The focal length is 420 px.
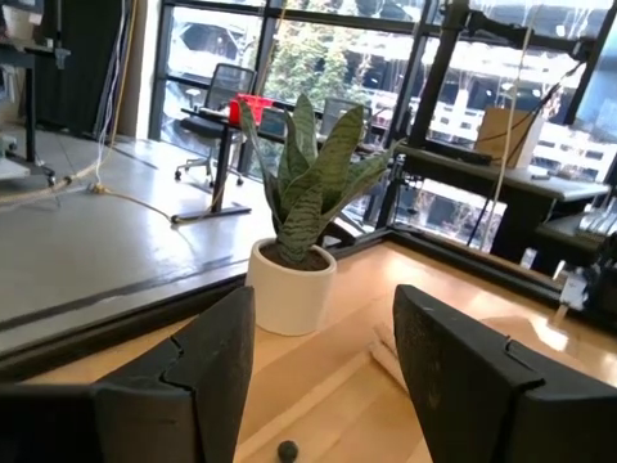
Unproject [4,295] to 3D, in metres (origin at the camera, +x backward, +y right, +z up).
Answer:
(-1.687, -1.299, -0.272)

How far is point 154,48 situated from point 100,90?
90.3cm

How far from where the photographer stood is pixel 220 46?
4222 millimetres

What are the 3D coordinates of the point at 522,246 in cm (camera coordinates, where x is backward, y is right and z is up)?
(-101.3, 50.7, -3.6)

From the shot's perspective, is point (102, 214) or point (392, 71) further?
point (392, 71)

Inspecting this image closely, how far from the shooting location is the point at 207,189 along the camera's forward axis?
379.5 centimetres

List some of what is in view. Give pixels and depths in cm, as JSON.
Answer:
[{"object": "table", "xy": [319, 336], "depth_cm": 46.5}]

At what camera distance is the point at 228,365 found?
7.6cm

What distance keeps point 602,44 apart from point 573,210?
0.45m

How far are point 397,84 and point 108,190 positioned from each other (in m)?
2.48

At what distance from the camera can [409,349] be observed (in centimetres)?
9.4

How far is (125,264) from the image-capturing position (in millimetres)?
2199

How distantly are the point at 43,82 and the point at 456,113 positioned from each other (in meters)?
3.96

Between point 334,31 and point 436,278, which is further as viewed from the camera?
point 334,31

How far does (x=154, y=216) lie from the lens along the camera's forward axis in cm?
292.1

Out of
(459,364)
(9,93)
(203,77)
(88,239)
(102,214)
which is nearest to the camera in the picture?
(459,364)

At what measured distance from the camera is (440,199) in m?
3.19

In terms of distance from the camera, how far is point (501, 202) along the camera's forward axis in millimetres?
1035
